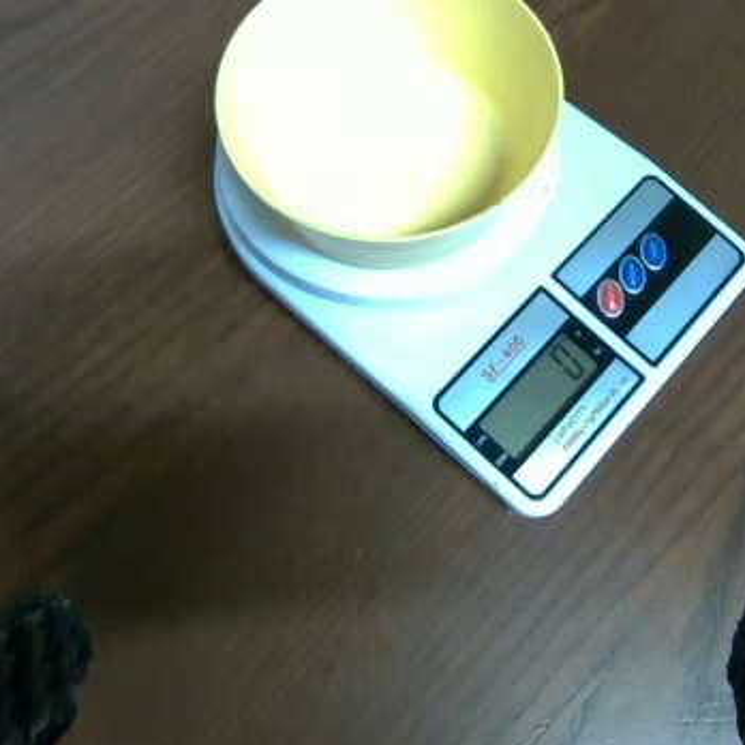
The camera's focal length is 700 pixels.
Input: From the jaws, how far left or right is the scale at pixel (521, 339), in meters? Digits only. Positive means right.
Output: +0.04
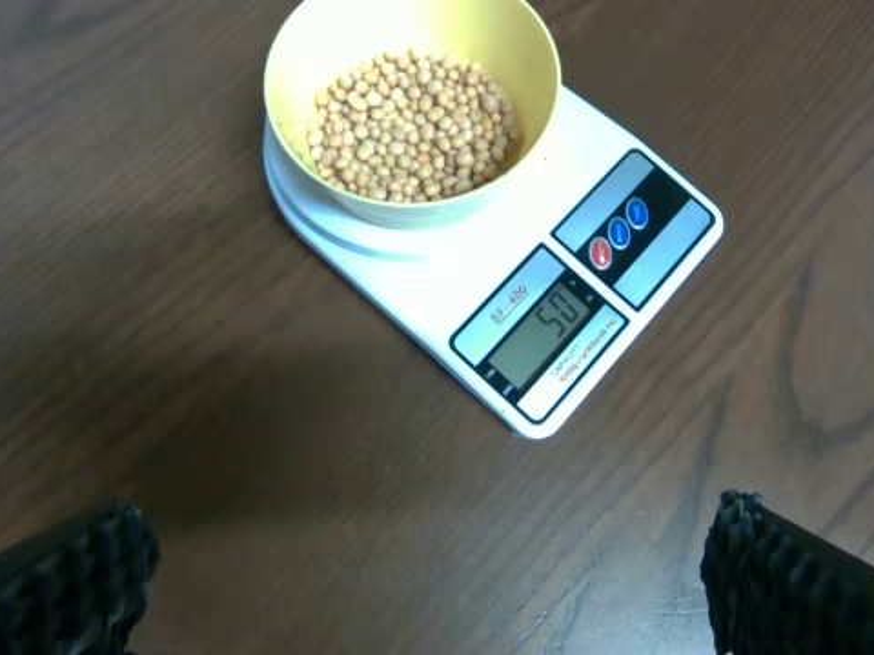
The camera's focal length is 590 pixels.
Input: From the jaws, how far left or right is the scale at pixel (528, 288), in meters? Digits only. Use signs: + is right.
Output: +0.04
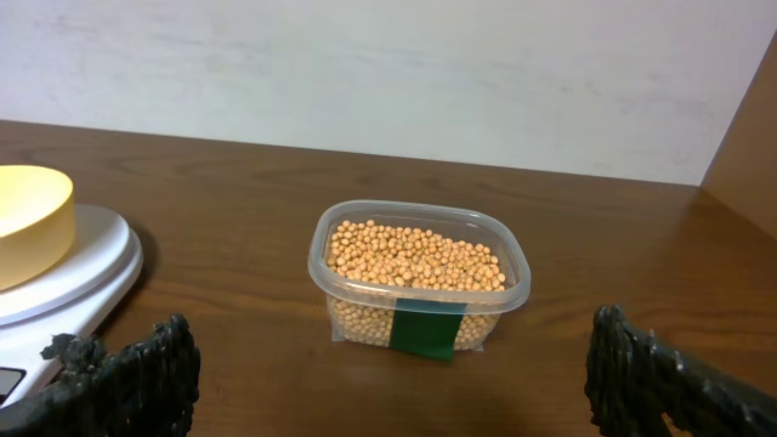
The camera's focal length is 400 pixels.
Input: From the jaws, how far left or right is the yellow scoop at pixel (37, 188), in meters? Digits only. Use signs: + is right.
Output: -0.28
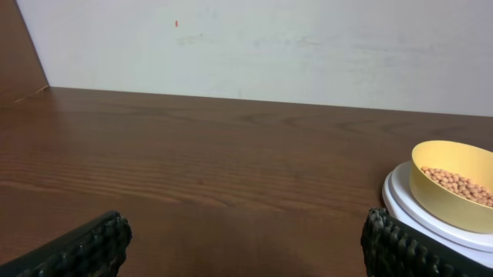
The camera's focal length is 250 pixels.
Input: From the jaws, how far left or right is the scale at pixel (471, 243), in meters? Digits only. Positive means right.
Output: +0.22
